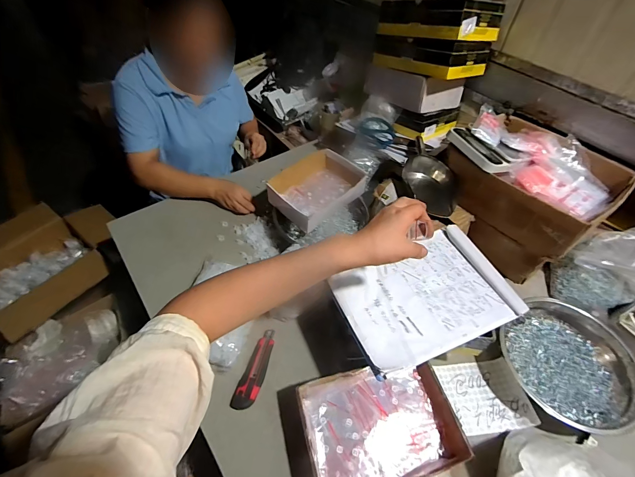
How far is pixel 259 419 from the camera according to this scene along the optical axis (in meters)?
0.580

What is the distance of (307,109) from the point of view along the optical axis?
1231 millimetres

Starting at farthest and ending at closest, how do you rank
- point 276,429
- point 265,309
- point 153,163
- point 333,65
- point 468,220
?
point 333,65 → point 153,163 → point 468,220 → point 276,429 → point 265,309

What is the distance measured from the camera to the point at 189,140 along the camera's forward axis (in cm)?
101.6

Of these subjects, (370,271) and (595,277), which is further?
(595,277)

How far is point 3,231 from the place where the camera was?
3.537 feet

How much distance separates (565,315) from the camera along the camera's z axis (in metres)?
0.623

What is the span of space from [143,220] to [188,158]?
1.059 ft

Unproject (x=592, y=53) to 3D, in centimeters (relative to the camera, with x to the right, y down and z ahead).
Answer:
(58.4, -39.3, 66.8)

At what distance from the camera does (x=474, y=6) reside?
0.683 m

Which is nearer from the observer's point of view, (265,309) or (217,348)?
(265,309)

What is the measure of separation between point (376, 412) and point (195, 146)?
0.925 metres

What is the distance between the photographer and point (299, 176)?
0.878m

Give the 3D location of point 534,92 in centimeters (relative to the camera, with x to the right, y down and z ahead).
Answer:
(53.9, -36.4, 78.2)

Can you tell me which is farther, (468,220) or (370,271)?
(468,220)

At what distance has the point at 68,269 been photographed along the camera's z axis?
96.9 cm

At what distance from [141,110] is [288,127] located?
1.810 ft

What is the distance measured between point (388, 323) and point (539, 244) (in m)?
0.408

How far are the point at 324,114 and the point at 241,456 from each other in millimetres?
996

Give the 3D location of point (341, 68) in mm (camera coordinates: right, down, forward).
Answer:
(91, -637, 1179)

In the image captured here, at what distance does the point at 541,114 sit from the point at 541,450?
73.8cm

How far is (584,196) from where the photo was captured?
2.251 ft

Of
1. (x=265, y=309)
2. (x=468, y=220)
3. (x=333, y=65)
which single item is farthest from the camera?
(x=333, y=65)
